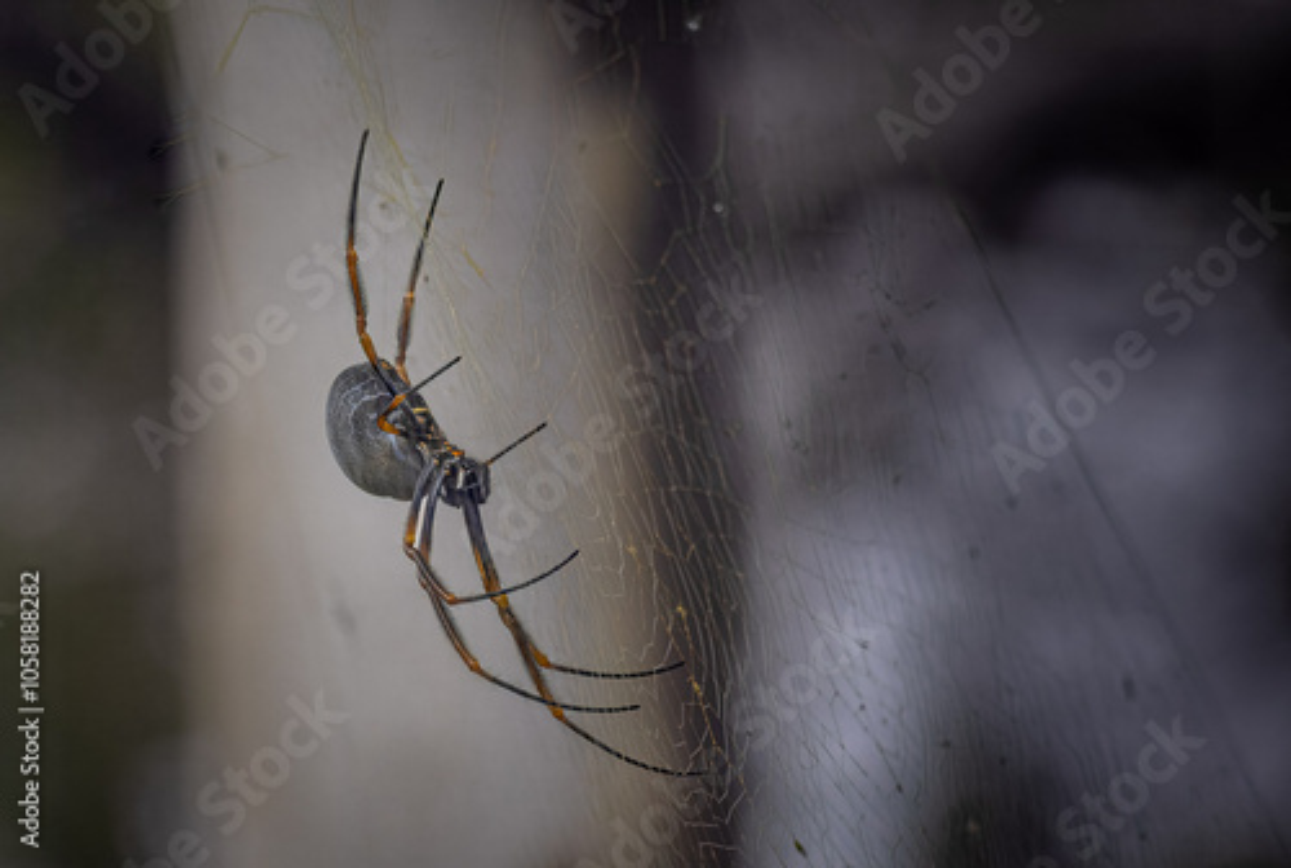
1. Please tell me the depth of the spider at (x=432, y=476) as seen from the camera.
roughly 7.6 inches
